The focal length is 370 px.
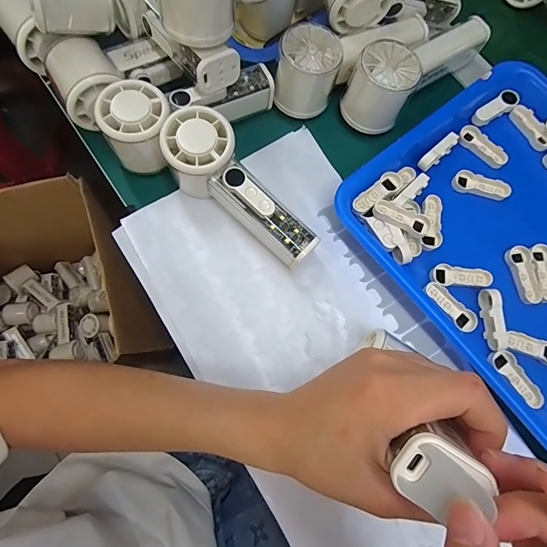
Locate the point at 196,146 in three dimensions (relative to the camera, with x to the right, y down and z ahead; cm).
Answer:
(-6.0, -9.9, 28.8)

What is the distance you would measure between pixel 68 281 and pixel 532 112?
38.93 inches

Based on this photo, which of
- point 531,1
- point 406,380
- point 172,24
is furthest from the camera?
point 531,1

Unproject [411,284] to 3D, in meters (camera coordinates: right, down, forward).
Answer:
(0.117, 0.010, 0.316)

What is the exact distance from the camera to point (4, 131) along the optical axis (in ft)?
3.076

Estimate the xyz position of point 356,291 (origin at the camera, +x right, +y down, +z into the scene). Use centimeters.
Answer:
(7.2, 1.5, 32.3)

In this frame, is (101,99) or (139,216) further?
(139,216)

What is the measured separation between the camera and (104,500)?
37.1 cm

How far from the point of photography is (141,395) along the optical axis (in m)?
0.240

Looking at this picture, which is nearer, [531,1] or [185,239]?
[185,239]

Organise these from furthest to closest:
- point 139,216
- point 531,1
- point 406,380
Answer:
point 531,1 > point 139,216 > point 406,380

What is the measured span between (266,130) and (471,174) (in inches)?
7.80

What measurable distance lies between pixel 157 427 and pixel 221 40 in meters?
0.289

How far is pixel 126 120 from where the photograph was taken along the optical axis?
29.2 cm

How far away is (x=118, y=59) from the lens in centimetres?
33.1

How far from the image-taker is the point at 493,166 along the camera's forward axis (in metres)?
0.350

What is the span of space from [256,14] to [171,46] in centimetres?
10.7

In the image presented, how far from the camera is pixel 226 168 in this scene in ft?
0.973

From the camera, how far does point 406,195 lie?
12.88 inches

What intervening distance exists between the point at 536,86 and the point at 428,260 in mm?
201

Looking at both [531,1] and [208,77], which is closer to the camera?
[208,77]

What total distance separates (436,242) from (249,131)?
20.6 cm

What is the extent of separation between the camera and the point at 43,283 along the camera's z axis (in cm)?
95.1
